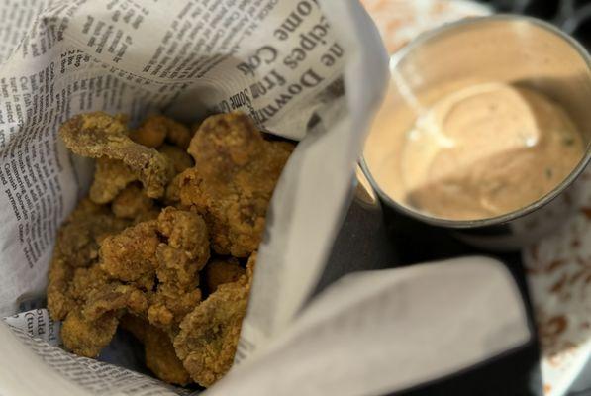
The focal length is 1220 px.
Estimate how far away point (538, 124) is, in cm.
33.3
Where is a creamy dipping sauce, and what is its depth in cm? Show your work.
Location: (483, 152)
Edge pixels: (378, 180), (576, 129)
Span in pixels = sqrt((576 - 378)**2 + (180 - 129)**2) = 204 px
Real span ~ 5.6 cm
Depth = focal length * real span / span in pixels = 1220 * 5.6 / 204 = 33.5 cm
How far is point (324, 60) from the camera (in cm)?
26.6
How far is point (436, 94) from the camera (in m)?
0.352
